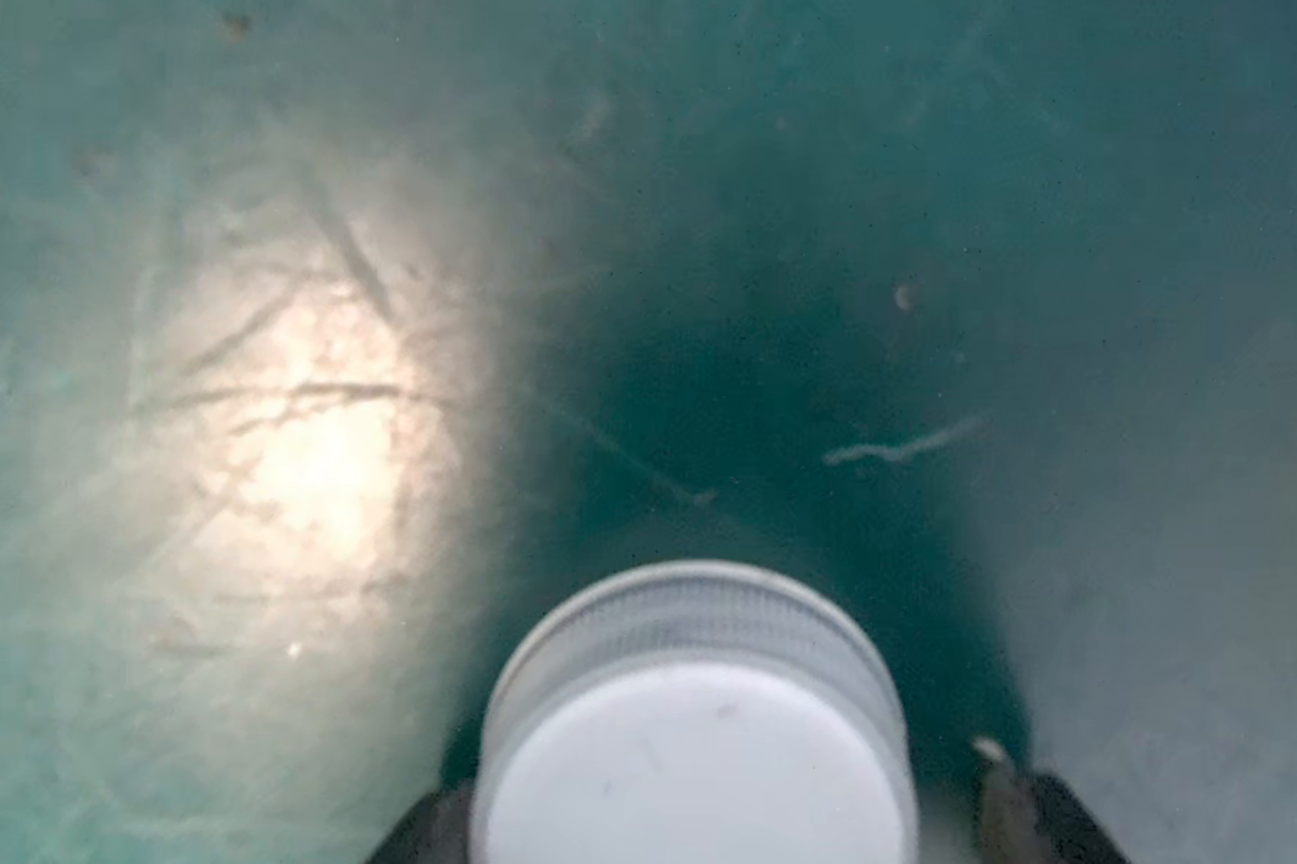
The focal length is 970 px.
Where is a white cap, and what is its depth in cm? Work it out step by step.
Position in the image: (693, 840)
Edge pixels: (474, 806), (914, 806)
Apparent size = 914 - 474 = 440 px
Physical size ≈ 3.7 cm
Depth = focal length * physical size / apparent size = 970 * 3.7 / 440 = 8.2 cm
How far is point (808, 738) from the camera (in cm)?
8.0
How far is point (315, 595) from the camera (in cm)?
8.9
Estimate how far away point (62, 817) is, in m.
0.094
